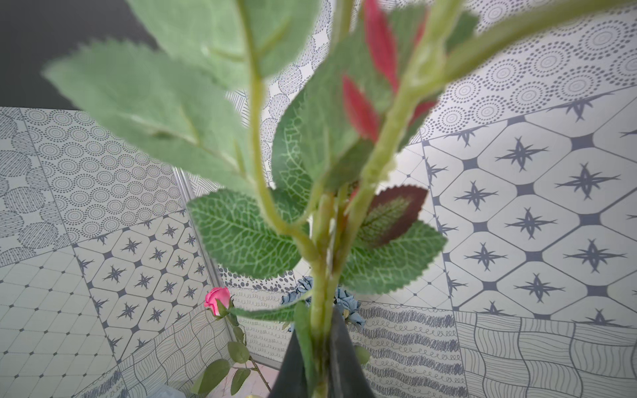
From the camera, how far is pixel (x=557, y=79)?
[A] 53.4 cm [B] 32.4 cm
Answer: B
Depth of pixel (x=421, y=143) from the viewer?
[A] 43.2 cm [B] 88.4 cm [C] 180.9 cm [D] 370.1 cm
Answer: A
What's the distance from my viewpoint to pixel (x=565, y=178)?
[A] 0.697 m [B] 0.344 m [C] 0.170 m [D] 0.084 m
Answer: B
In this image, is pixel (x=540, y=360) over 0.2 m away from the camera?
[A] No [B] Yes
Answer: B
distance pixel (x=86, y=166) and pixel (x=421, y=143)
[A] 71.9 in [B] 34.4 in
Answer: B
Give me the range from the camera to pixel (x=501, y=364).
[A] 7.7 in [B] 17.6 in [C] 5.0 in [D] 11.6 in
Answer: B
